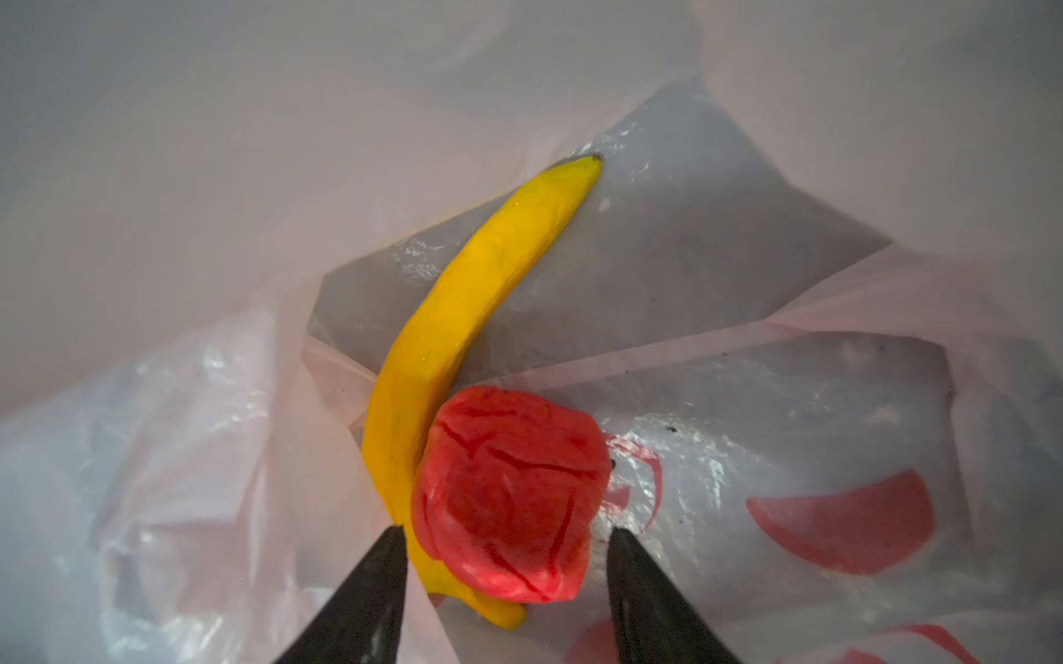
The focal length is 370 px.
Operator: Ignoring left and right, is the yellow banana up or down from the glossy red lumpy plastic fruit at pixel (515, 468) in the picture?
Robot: up
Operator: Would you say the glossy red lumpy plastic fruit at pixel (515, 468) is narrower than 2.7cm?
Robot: Nope.
